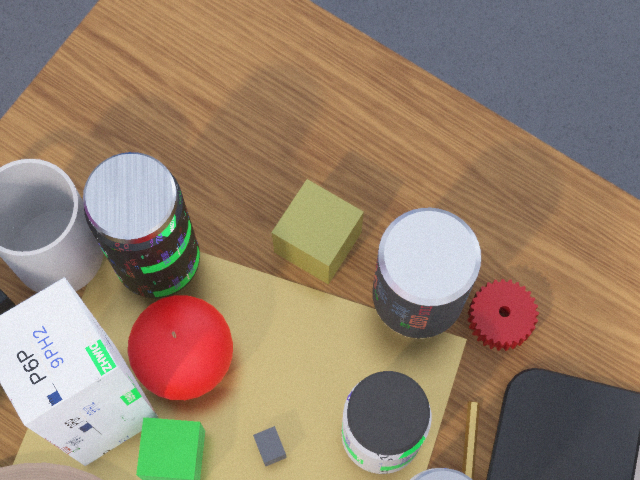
> What's the camera-distance offset of the block @ [317, 231] beyond the box @ [68, 375]? [cm] Round it.
approximately 19 centimeters
> Any idea how far the block @ [317, 231] is from the box @ [68, 375]? [cm] Round it.
approximately 26 centimeters
> The spot at pixel [127, 212] is how far from the camera? [cm] Round it.
approximately 82 centimeters
> Give me the range from the camera to the can @ [425, 272]. [cm] Round it.
approximately 85 centimeters
